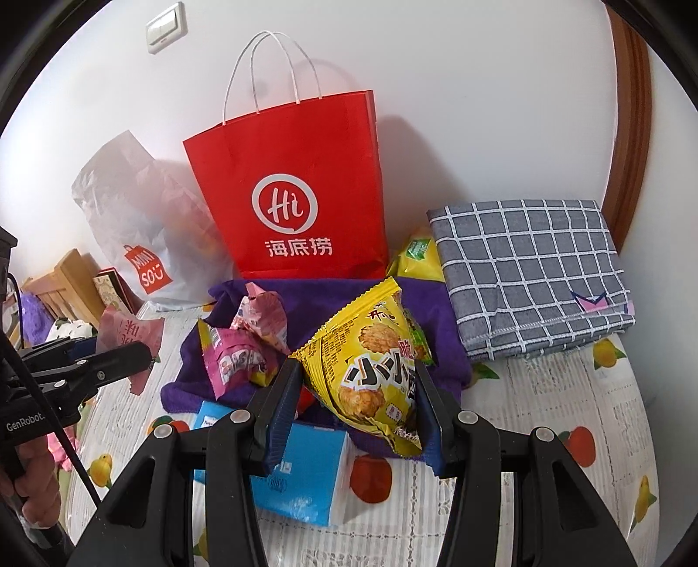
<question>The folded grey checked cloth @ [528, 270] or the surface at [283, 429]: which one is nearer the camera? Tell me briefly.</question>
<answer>Pretty sure it's the surface at [283, 429].</answer>
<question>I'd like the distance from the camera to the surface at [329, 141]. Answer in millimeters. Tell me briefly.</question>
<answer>242 mm or so.</answer>
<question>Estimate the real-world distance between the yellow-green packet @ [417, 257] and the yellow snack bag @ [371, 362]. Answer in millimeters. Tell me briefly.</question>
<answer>About 301 mm, straight-line.</answer>
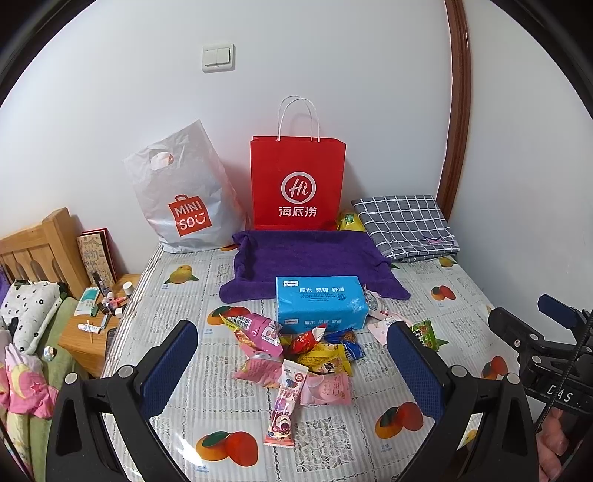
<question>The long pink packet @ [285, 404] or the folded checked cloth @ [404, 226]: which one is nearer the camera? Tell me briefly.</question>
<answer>Pretty sure it's the long pink packet.</answer>
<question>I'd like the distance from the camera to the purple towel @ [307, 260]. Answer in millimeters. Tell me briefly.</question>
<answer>553 mm or so.</answer>
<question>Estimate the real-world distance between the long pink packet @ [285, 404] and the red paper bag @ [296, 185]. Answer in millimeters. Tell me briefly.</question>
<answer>About 459 mm, straight-line.</answer>
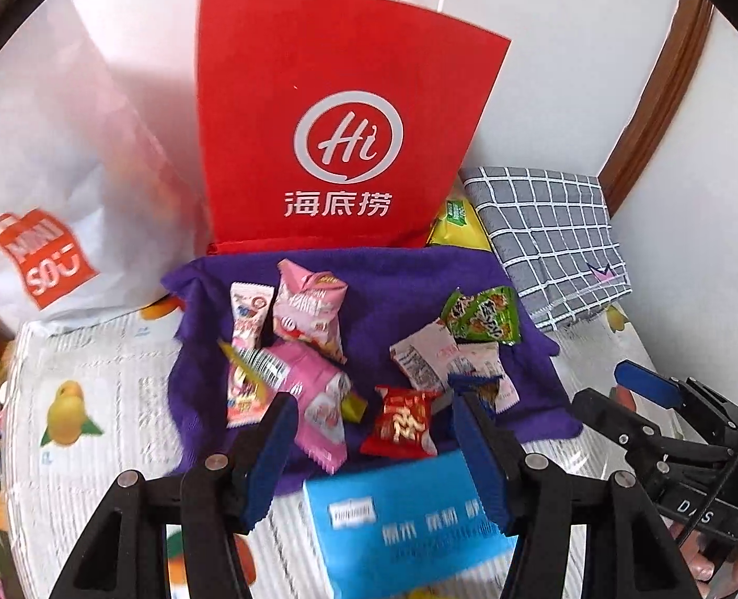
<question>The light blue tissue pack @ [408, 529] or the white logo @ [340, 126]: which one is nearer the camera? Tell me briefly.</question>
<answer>Pretty sure it's the light blue tissue pack.</answer>
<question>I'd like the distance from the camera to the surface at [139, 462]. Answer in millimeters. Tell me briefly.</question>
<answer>183 mm or so.</answer>
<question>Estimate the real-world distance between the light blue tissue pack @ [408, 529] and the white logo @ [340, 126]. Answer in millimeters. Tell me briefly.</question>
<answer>About 274 mm, straight-line.</answer>
